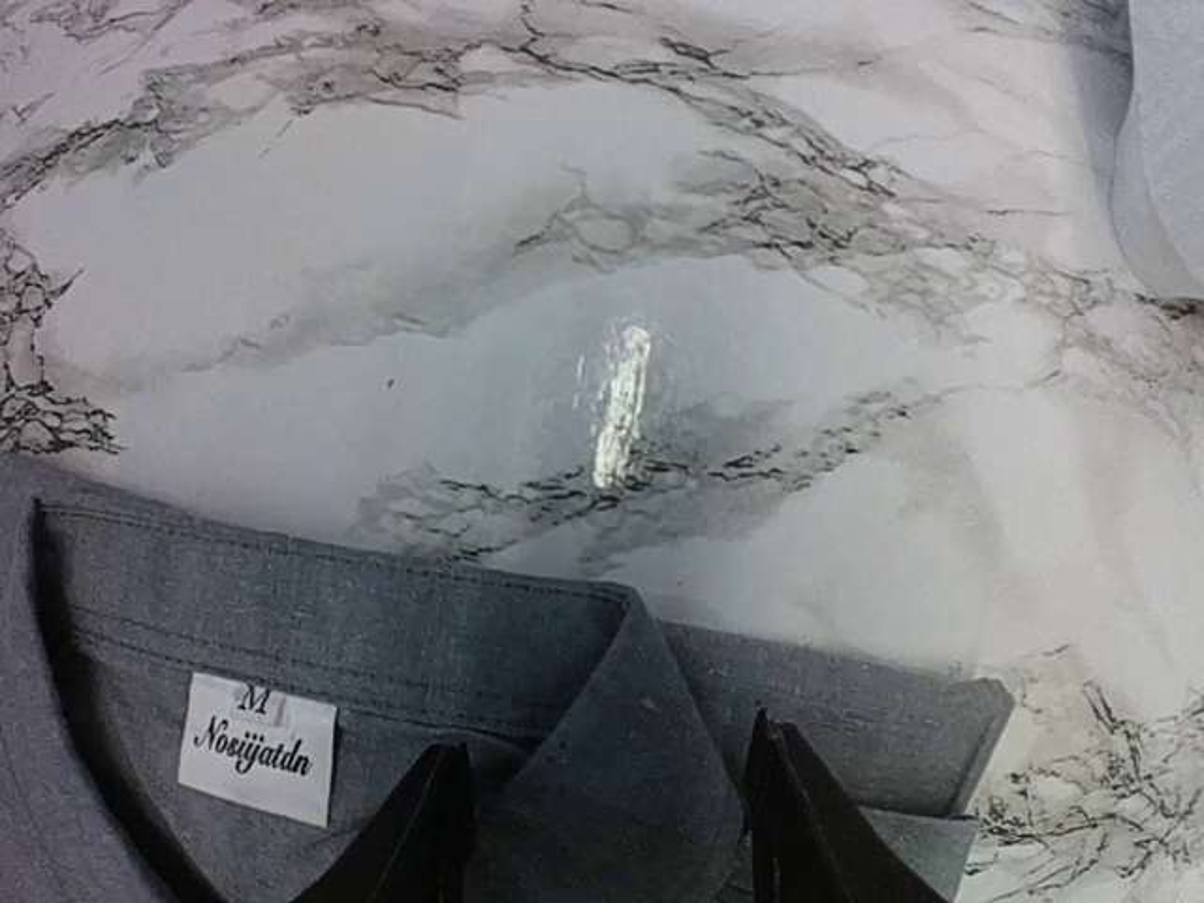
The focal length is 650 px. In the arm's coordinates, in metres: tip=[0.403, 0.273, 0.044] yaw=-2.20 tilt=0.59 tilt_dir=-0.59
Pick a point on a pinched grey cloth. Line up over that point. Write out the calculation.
Pinched grey cloth: pixel (604, 719)
Where the gripper would land: (594, 760)
Error right in the picture ≈ 0.002 m
Error up in the picture ≈ 0.008 m
Picture right, in the arm's axes = (cos(yaw), sin(yaw)) = (cos(-2.20), sin(-2.20)) = (-0.589, -0.808)
Picture up, in the arm's axes = (-sin(yaw), cos(yaw)) = (0.808, -0.589)
Move = error right × picture right + error up × picture up = 0.002 × (-0.589, -0.808) + 0.008 × (0.808, -0.589) = (0.005, -0.006) m
Goal = tip + move = (0.403, 0.273) + (0.005, -0.006) = (0.408, 0.267) m
Length of the move = √(0.005² + (-0.006)²) = 0.008 m
Lined up already (within 0.02 m)? 0.008 < 0.02, so yes
